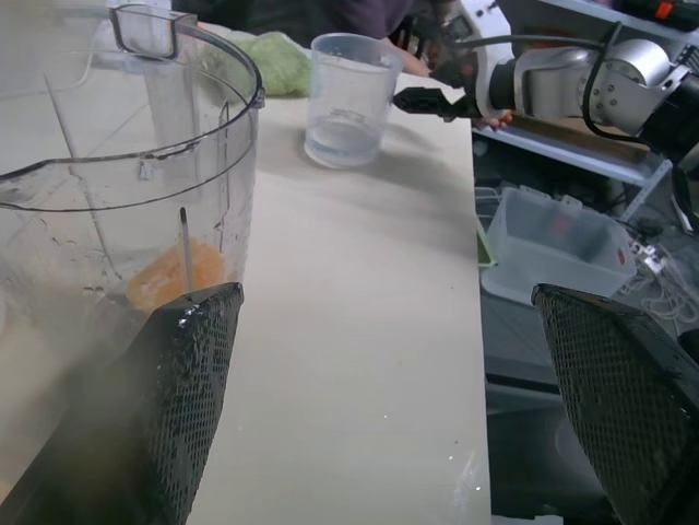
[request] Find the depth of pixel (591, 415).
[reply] ~7.7 cm.
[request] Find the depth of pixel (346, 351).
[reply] ~29.6 cm.
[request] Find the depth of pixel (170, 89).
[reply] ~21.7 cm.
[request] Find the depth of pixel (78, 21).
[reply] ~19.3 cm.
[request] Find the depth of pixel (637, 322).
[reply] ~7.1 cm.
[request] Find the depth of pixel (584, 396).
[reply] ~7.9 cm.
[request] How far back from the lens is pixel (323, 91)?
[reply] ~40.5 cm.
